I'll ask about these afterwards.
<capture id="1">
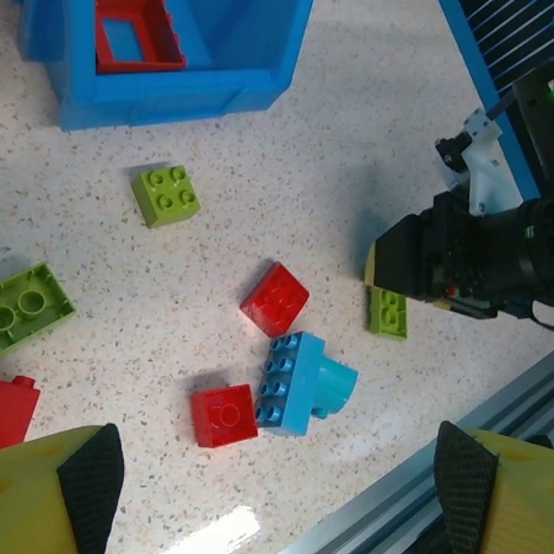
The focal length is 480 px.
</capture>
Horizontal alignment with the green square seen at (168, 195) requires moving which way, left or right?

left

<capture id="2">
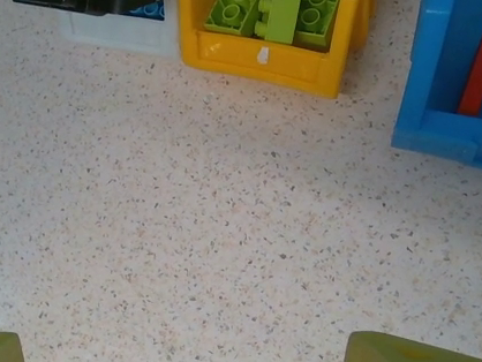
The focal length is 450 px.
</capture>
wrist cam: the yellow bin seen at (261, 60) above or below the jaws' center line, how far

1.4 cm up

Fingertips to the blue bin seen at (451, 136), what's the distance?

approximately 21.5 cm

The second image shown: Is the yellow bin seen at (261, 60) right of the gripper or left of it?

right

